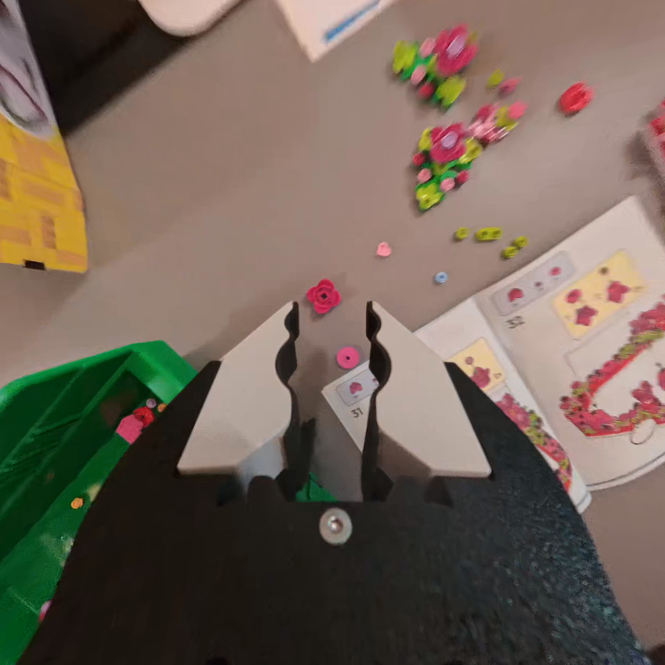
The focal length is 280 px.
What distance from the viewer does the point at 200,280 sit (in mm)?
208

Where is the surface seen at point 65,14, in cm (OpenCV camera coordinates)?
(-18.6, -22.2, 19.5)

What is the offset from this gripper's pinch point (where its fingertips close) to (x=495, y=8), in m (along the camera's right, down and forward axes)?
(0.105, -0.194, 0.028)

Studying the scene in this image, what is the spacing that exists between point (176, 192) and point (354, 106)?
0.14 metres

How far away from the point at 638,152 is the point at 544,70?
3.21 inches

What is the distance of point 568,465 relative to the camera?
0.20 meters

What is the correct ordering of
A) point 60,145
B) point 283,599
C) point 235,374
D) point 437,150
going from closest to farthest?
point 283,599 < point 235,374 < point 437,150 < point 60,145

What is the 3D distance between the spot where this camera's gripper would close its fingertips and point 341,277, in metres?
0.06

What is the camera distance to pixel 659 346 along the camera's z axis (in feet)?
0.63

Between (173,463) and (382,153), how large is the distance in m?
0.21

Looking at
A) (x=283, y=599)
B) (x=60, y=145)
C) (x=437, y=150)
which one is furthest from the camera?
(x=60, y=145)

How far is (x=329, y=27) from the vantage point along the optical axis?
0.19 metres

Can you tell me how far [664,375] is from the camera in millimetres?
193

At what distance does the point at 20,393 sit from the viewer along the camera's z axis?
0.12m

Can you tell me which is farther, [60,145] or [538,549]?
[60,145]

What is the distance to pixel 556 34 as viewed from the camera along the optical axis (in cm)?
17.9

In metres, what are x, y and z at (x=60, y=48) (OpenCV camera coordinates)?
(-0.193, -0.201, 0.197)

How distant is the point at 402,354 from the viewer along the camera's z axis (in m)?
0.10

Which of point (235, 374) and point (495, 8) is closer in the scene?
point (235, 374)

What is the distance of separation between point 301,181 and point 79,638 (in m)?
0.22

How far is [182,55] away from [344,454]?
31.0 centimetres

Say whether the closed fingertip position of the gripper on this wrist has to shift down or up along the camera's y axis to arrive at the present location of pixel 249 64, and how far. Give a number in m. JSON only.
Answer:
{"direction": "up", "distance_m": 0.169}

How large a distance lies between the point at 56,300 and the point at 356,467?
0.27 m

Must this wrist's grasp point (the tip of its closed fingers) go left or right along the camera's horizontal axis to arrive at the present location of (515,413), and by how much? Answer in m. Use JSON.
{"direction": "right", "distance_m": 0.127}

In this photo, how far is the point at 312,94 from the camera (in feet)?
0.63

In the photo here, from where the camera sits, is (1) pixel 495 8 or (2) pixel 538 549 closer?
(2) pixel 538 549

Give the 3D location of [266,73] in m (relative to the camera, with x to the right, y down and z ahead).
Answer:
(-0.045, -0.178, 0.192)
